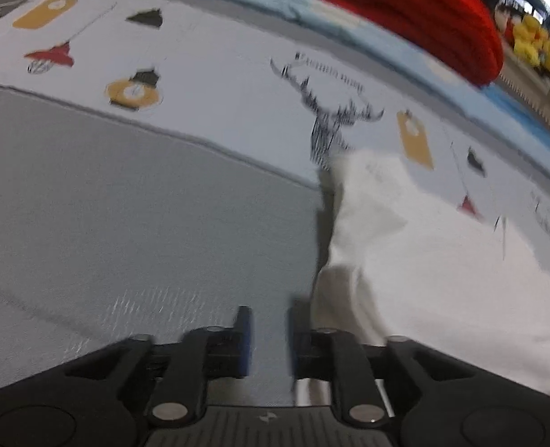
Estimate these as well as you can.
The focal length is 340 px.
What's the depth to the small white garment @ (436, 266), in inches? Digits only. 14.0
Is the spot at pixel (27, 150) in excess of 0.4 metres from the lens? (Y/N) N
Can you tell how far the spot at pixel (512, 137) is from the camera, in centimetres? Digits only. 72.9
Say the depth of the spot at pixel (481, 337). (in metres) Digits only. 0.324
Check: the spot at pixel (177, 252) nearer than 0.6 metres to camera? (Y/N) Y
